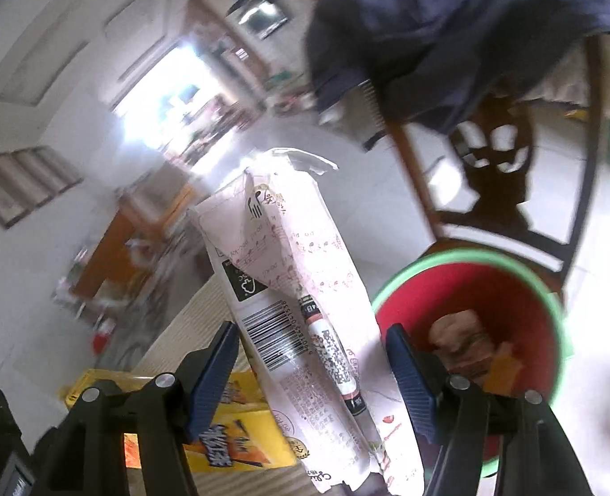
What's the spatial distance between the wooden chair near 501,182 and the carton near 239,431 in inches? A rough figure will do. Just the number.
19
Work out how far the spot at 300,189 is from the spot at 443,415. Answer in inches. A rough figure will do. Just the number.
4
i need the depth for the wooden chair near 501,182
Answer in inches. A rough figure will do. Just the number.
14
Determine whether the spot at 172,135 or the carton near 239,431 is closer to the camera.
carton near 239,431
the depth at the spot at 159,268 in inches? A rough figure will do. Just the number.
27
Which is closer to the camera if you compare the spot at 443,415 and the spot at 266,201?
spot at 443,415
